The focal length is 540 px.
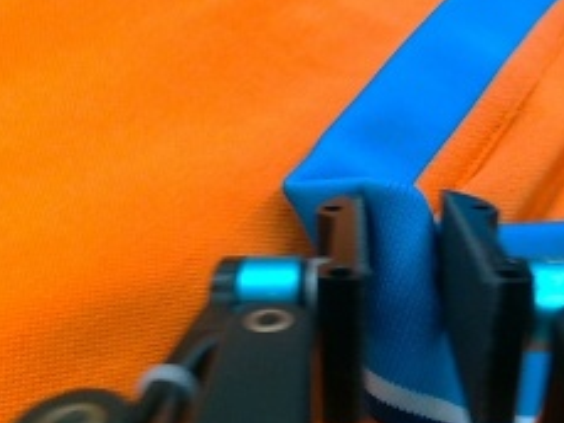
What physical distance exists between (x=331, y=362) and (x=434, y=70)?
105mm

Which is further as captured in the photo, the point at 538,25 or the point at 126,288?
the point at 538,25

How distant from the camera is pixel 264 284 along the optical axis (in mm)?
84

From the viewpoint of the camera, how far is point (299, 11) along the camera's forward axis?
0.607 feet

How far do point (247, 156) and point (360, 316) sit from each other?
7.1 centimetres

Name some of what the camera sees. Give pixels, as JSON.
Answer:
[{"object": "blue collar", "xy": [449, 75]}]

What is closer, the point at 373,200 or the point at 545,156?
the point at 373,200

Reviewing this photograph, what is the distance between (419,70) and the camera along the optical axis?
6.02 inches

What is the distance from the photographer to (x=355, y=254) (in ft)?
0.267

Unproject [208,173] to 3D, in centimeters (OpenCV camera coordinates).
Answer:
(-1.7, -0.9, 13.3)

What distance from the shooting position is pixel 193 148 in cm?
14.6

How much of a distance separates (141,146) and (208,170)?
26 mm

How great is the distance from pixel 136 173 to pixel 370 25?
0.307 feet

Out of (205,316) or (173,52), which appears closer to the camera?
(205,316)

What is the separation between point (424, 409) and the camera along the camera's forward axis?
9.2cm

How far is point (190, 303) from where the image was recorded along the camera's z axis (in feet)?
0.359

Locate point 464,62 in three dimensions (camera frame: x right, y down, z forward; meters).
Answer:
(0.055, -0.045, 0.156)

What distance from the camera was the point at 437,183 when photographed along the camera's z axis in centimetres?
12.5
